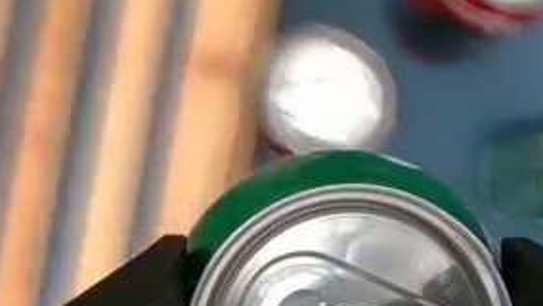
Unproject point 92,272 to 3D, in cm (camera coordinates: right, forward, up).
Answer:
(-6.0, 20.9, -4.0)

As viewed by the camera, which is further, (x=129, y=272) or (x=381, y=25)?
(x=381, y=25)

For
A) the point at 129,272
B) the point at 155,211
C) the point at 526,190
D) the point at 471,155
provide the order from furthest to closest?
the point at 471,155 > the point at 526,190 > the point at 155,211 > the point at 129,272

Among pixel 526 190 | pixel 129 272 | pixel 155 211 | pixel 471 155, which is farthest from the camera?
pixel 471 155

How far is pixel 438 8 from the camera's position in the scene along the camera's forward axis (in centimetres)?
29.0

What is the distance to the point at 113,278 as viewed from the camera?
88mm

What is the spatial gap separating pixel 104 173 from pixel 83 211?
0.016 meters

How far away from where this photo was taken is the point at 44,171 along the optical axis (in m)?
0.215

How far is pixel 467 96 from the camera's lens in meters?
0.381

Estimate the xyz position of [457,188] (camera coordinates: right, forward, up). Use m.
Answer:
(0.115, 0.377, -0.022)

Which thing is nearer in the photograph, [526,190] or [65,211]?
[65,211]

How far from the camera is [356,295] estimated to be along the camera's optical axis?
95mm

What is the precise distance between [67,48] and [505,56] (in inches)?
10.79

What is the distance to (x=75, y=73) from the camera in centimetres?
21.6

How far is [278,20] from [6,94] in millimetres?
202

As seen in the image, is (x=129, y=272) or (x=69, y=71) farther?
(x=69, y=71)

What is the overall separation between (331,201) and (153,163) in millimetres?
127

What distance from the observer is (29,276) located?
0.692ft

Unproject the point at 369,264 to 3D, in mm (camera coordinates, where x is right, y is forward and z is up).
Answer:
(15, 96, -17)

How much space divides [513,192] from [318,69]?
12.6 cm

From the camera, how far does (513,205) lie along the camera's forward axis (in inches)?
12.35

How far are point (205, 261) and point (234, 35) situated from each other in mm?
127

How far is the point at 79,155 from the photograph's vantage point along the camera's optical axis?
0.218 m
